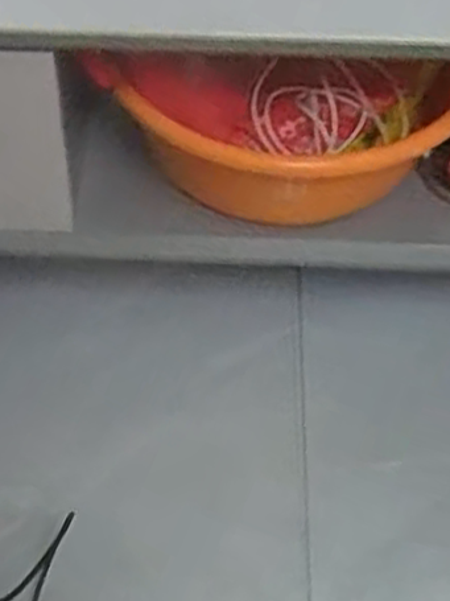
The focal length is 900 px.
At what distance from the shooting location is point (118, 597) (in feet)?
3.022

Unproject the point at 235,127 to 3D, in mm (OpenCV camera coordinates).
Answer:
(8, -154, 813)

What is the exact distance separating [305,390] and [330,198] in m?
0.240

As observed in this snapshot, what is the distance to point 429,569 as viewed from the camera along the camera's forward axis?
3.024 feet

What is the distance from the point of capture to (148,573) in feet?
3.087

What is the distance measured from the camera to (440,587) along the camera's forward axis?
90.9 centimetres

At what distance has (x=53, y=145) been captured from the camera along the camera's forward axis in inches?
31.48

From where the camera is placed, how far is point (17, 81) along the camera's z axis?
0.753 m

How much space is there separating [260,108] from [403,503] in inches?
17.39

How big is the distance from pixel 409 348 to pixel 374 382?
0.055 metres

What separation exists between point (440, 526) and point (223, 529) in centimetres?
22.5

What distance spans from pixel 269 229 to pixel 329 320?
0.582 feet

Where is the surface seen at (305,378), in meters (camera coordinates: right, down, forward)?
(0.089, 0.088, 1.016)

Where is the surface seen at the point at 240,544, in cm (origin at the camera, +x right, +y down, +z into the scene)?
(1.6, 25.9, 94.6)

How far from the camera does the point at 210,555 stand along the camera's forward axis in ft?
3.103

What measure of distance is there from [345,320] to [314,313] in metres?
0.035

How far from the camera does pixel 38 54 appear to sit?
28.45 inches

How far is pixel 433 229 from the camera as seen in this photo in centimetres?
95.9
